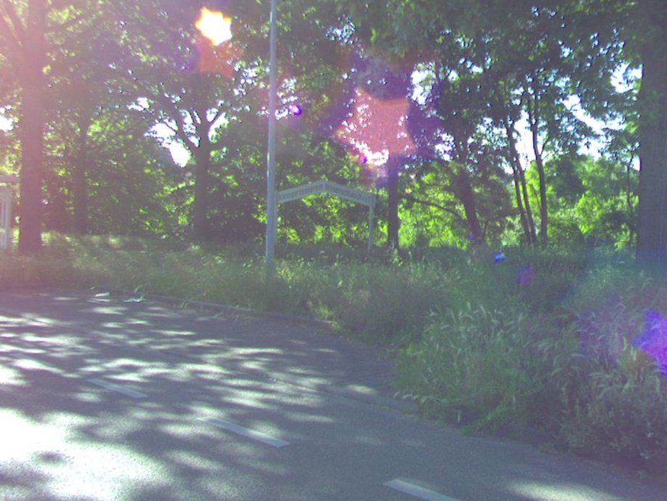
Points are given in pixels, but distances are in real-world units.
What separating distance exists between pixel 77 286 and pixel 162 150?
2237 centimetres

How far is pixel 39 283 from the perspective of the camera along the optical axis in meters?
15.4

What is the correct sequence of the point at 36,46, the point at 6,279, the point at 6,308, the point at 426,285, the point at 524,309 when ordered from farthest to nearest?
the point at 36,46, the point at 6,279, the point at 6,308, the point at 426,285, the point at 524,309

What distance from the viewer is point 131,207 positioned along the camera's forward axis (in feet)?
115

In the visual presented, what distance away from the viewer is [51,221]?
36.5m

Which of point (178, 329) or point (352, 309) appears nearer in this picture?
point (352, 309)

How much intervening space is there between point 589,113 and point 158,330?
21456mm

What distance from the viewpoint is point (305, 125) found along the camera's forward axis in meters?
18.8

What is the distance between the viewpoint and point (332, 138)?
1847 centimetres

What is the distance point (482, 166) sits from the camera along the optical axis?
21305mm

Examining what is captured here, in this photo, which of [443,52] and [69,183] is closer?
[443,52]

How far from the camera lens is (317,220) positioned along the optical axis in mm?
28480

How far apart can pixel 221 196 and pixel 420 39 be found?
24536 millimetres

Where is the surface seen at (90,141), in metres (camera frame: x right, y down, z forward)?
(-11.59, -5.19, 37.04)

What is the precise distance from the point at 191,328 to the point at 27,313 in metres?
3.52

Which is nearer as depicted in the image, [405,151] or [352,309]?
[352,309]

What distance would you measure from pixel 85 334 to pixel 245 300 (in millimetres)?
2293

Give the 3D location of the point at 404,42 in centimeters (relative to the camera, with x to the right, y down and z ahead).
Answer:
(56, -160, 567)

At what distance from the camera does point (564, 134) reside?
21.9 meters

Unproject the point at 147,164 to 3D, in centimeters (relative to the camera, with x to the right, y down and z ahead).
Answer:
(-892, -412, 3681)

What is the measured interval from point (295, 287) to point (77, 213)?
26067 mm

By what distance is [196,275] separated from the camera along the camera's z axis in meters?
14.5

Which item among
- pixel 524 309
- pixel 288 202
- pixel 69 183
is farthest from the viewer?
pixel 69 183
